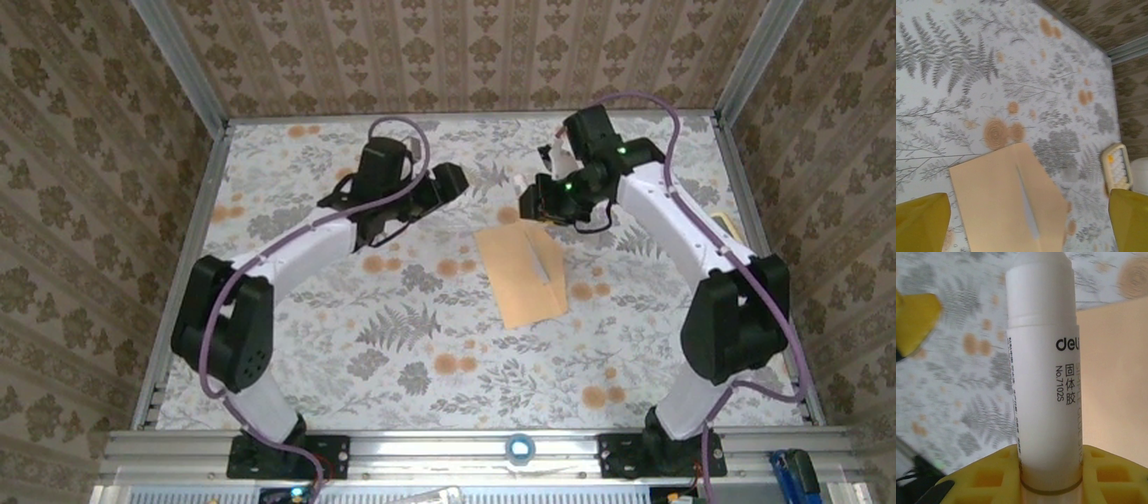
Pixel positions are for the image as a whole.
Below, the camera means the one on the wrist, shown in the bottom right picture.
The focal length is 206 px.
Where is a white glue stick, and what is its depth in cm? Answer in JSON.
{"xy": [1043, 373], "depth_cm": 6.3}
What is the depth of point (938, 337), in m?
0.43
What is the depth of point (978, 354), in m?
0.37
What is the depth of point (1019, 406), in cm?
6.8
